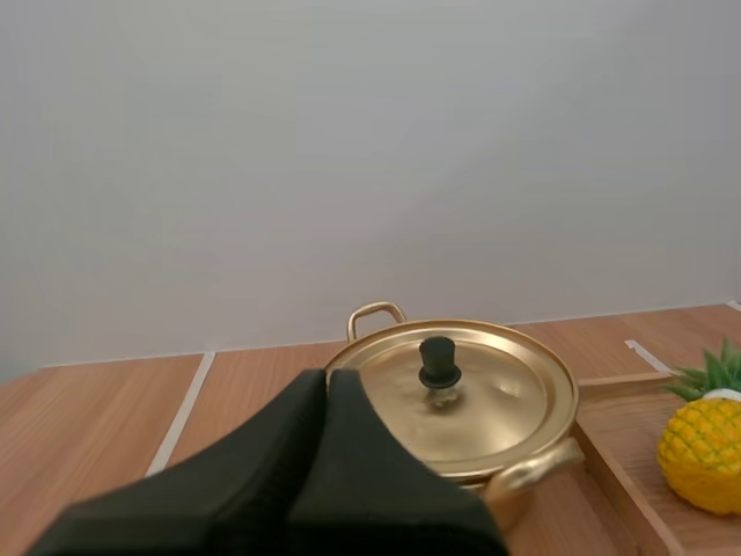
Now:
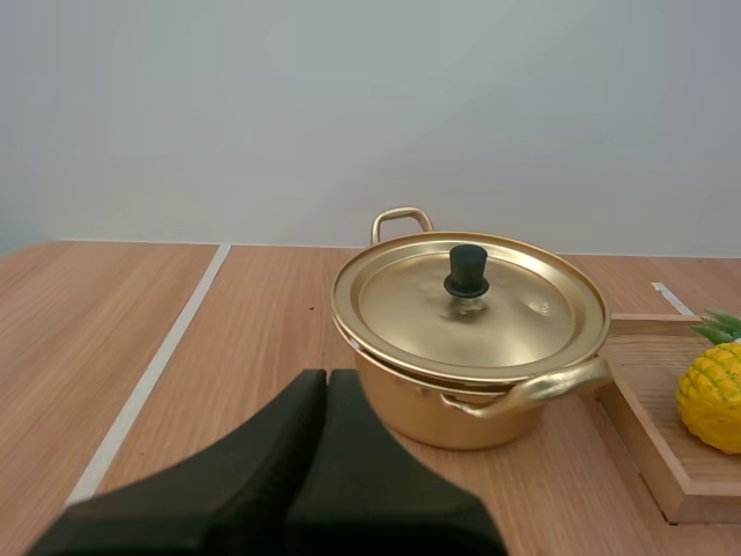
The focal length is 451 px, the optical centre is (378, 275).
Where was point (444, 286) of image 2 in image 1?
[418, 379]
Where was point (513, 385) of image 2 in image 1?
[491, 476]
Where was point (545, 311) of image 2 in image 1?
[517, 391]
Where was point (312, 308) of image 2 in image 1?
hidden
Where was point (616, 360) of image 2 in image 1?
[598, 428]
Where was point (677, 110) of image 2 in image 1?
[614, 182]
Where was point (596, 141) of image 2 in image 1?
[548, 217]
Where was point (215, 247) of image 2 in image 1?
[200, 356]
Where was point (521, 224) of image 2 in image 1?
[492, 299]
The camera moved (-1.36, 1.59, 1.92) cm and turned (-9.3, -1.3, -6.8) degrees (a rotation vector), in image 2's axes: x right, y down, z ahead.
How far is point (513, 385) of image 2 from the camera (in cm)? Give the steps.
In image 1: (491, 476)
Lens distortion: small
Without the rotation = (491, 476) rotated by (9.3, 1.3, 6.8) degrees = (476, 406)
Parallax in x = 476 - 513 = -37 px
Pixels from centre = 476 - 378 = 98 px
Depth = (focal length * move right - pixels from centre * move ahead) / parallax = (451 * (-1.36) - 98 * 1.92) / (-37) = (-613.36 - 188.16) / (-37) = -801.52 / (-37) = 21.7 cm
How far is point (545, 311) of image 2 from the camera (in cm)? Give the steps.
In image 1: (517, 391)
Lens distortion: small
Without the rotation = (517, 391) rotated by (9.3, 1.3, 6.8) degrees = (514, 332)
Parallax in x = 514 - 545 = -31 px
Pixels from centre = 514 - 378 = 136 px
Depth = (focal length * move right - pixels from centre * move ahead) / parallax = (451 * (-1.36) - 136 * 1.92) / (-31) = (-613.36 - 261.12) / (-31) = -874.48 / (-31) = 28.2 cm
